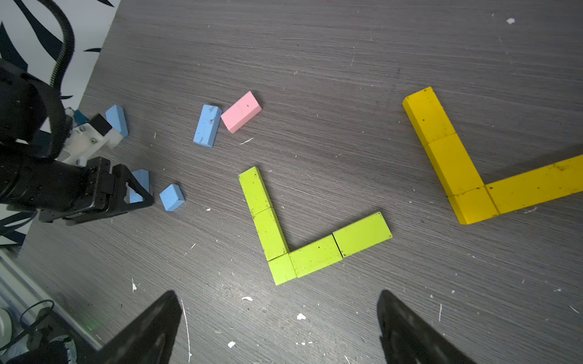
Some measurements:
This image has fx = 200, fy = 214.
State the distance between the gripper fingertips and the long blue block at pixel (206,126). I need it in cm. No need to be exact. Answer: approximately 30 cm
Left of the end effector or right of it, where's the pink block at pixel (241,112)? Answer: left
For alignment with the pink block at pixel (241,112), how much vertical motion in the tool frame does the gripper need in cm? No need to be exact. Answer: up by 4 cm
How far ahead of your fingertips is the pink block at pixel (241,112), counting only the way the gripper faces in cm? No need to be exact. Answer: approximately 26 cm
